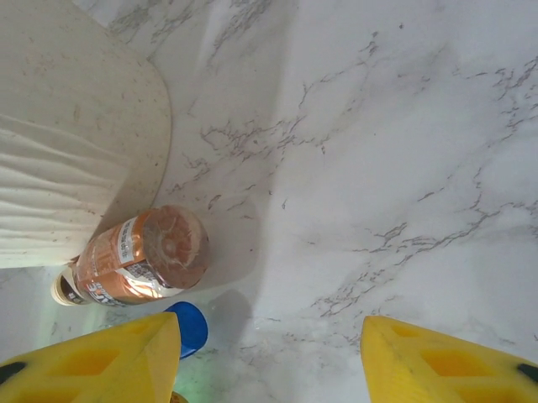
Question: After turning the picture upside down, would the brown bottle at column 150, row 258 end up nearer the top edge than the blue cap at column 193, row 325?
[1] yes
[2] no
Answer: [2]

Question: Shifting the gripper to the camera's left: is that moving closer to the blue cap at column 193, row 325?
[1] no
[2] yes
Answer: [2]

